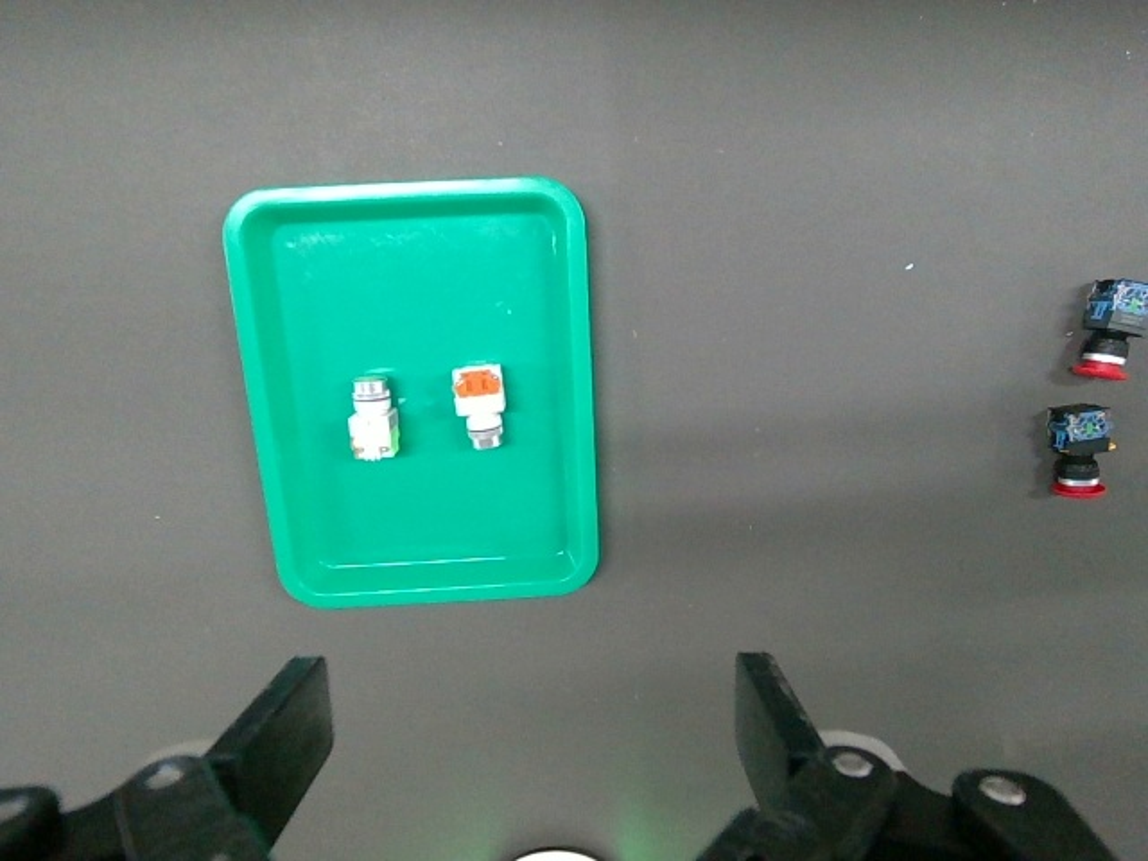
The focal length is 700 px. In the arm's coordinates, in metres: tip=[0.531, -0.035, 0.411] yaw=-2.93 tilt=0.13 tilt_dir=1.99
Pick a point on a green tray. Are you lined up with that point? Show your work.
Green tray: pixel (540, 359)
Where the gripper would land: (552, 405)
Error right in the image ≈ -0.009 m
Error up in the image ≈ 0.038 m
Image right, in the arm's axes = (cos(yaw), sin(yaw)) = (cos(-2.93), sin(-2.93)) = (-0.978, -0.210)
Image up, in the arm's axes = (-sin(yaw), cos(yaw)) = (0.210, -0.978)
Move = error right × image right + error up × image up = -0.009 × (-0.978, -0.210) + 0.038 × (0.210, -0.978) = (0.017, -0.035) m
New position = tip + move = (0.531, -0.035) + (0.017, -0.035) = (0.548, -0.070) m
Distance to move = √(0.017² + (-0.035)²) = 0.039 m
Lined up (within 0.02 m)? 0.039 ≥ 0.02, so no
